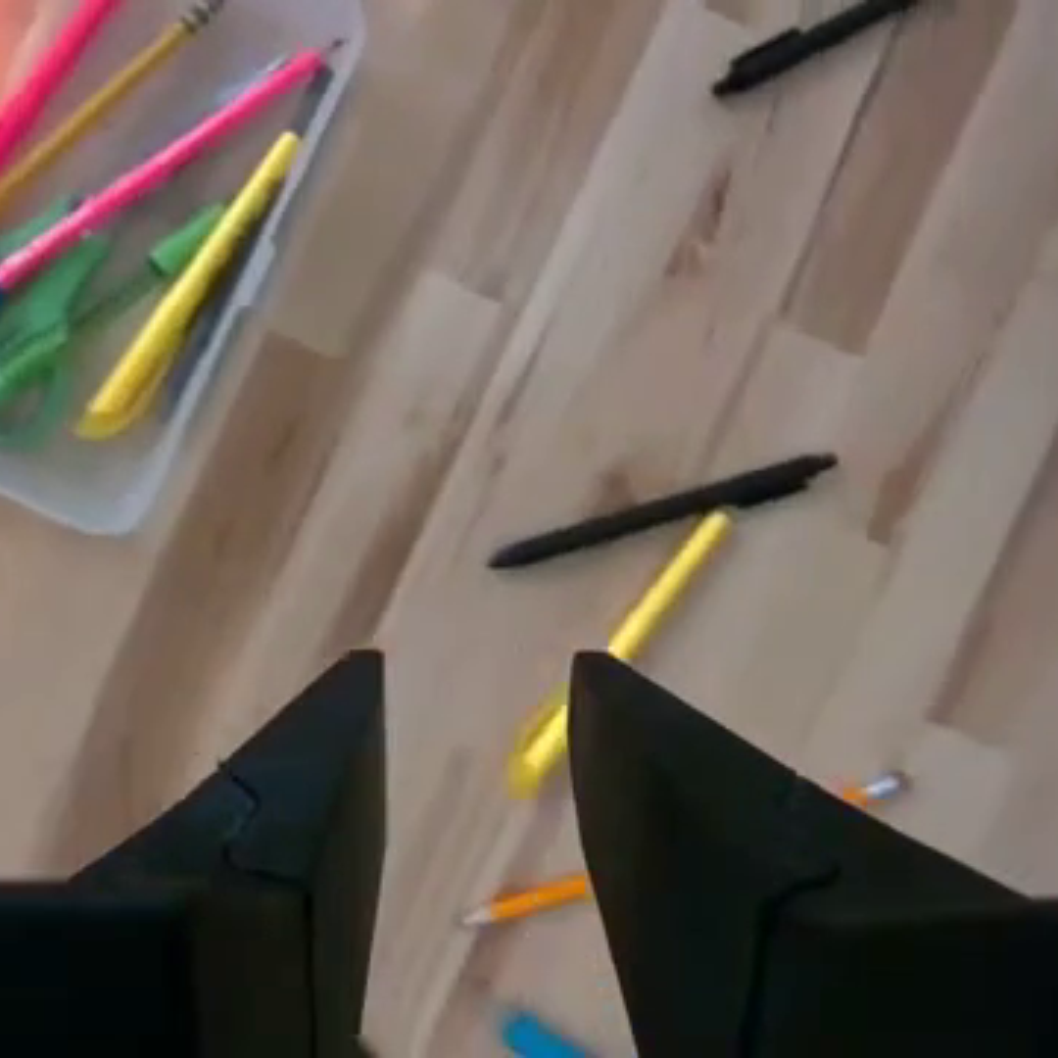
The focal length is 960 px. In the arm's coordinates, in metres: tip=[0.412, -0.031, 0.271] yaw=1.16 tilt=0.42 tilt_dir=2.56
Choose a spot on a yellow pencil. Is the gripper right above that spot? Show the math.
Yellow pencil: at (27, 171)
Where the gripper would land: (381, 632)
Offset right in the image ≈ -0.132 m
Offset up in the image ≈ 0.173 m
Image right, in the arm's axes = (cos(yaw), sin(yaw)) = (cos(1.16), sin(1.16)) = (0.399, 0.917)
Image up, in the arm's axes = (-sin(yaw), cos(yaw)) = (-0.917, 0.399)
Move = offset right × image right + offset up × image up = -0.132 × (0.399, 0.917) + 0.173 × (-0.917, 0.399) = (-0.211, -0.052) m
Target = tip + move = (0.412, -0.031) + (-0.211, -0.052) = (0.201, -0.083) m
Length of the move = √((-0.211)² + (-0.052)²) = 0.217 m
Lined up (within 0.02 m)? 0.217 ≥ 0.02, so no
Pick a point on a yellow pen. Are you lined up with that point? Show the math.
Yellow pen: at (133, 383)
Where the gripper would land: (381, 632)
Offset right in the image ≈ -0.093 m
Offset up in the image ≈ 0.095 m
Image right, in the arm's axes = (cos(yaw), sin(yaw)) = (cos(1.16), sin(1.16)) = (0.399, 0.917)
Image up, in the arm's axes = (-sin(yaw), cos(yaw)) = (-0.917, 0.399)
Move = offset right × image right + offset up × image up = -0.093 × (0.399, 0.917) + 0.095 × (-0.917, 0.399) = (-0.124, -0.047) m
Target = tip + move = (0.412, -0.031) + (-0.124, -0.047) = (0.288, -0.078) m
Length of the move = √((-0.124)² + (-0.047)²) = 0.133 m
Lined up (within 0.02 m)? 0.133 ≥ 0.02, so no
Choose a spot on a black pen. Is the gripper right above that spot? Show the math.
Black pen: at (771, 483)
Where the gripper would land: (381, 632)
Offset right in the image ≈ 0.157 m
Offset up in the image ≈ 0.058 m
Image right, in the arm's axes = (cos(yaw), sin(yaw)) = (cos(1.16), sin(1.16)) = (0.399, 0.917)
Image up, in the arm's axes = (-sin(yaw), cos(yaw)) = (-0.917, 0.399)
Move = offset right × image right + offset up × image up = 0.157 × (0.399, 0.917) + 0.058 × (-0.917, 0.399) = (0.009, 0.167) m
Target = tip + move = (0.412, -0.031) + (0.009, 0.167) = (0.421, 0.136) m
Length of the move = √(0.009² + 0.167²) = 0.167 m
Lined up (within 0.02 m)? 0.167 ≥ 0.02, so no
